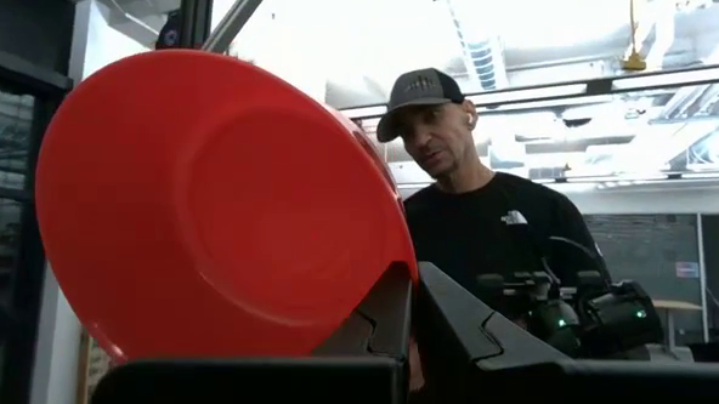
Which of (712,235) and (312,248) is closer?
(312,248)

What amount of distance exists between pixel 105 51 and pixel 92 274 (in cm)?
362.1

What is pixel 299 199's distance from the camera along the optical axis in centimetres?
15.0

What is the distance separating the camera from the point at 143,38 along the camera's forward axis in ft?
10.53

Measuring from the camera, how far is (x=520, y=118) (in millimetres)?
4682

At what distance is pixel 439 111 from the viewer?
78.4cm

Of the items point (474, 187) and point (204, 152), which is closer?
point (204, 152)

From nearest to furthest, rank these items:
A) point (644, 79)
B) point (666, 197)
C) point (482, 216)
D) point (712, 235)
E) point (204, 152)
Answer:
point (204, 152), point (482, 216), point (644, 79), point (712, 235), point (666, 197)

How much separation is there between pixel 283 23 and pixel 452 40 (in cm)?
145.8

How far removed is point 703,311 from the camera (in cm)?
394.7

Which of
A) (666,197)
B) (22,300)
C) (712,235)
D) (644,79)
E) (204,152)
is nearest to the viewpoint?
(204,152)

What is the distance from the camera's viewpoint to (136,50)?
3.22 meters

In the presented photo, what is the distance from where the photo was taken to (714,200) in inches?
167.20

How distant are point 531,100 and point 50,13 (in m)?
3.52

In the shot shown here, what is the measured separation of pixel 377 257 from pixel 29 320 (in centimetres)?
360.8

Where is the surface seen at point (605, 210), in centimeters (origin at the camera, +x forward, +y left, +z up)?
(486.4, -313.2, -10.8)

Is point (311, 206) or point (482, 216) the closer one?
point (311, 206)

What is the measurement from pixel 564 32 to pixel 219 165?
387.1 cm

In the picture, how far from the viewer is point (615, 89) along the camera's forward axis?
7.852ft

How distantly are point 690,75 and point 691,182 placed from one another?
3.07 m

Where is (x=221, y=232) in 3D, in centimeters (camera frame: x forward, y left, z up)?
(15.8, 5.5, -1.2)

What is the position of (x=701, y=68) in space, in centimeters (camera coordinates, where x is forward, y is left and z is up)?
(216.7, -194.9, 76.2)

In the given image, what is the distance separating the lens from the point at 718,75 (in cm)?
214.6
